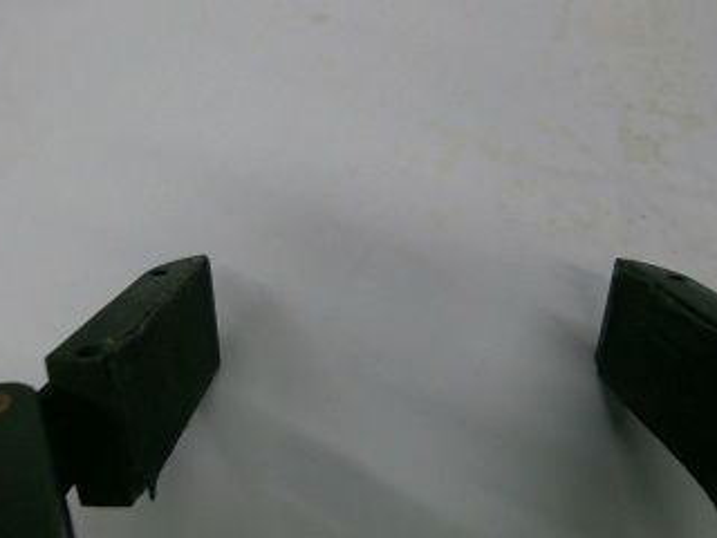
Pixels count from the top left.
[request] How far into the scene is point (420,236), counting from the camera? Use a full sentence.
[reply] Point (420,236) sits 11.7 centimeters from the camera.
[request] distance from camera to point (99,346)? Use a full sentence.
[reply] From the lens, point (99,346) is about 6.2 centimeters away.
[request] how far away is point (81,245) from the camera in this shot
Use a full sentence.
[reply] From where the picture was taken, point (81,245) is about 11.7 centimeters away.
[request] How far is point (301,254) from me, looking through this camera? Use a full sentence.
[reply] In this image, the depth of point (301,254) is roughly 11.5 centimeters.
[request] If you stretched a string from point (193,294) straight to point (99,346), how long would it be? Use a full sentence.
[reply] Measured in 3D, the distance from point (193,294) to point (99,346) is 2.2 centimeters.
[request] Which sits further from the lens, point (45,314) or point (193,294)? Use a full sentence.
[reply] For point (193,294) versus point (45,314), the deeper object is point (45,314).
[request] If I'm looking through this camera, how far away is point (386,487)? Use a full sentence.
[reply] The camera sees point (386,487) at a depth of 9.3 centimeters.
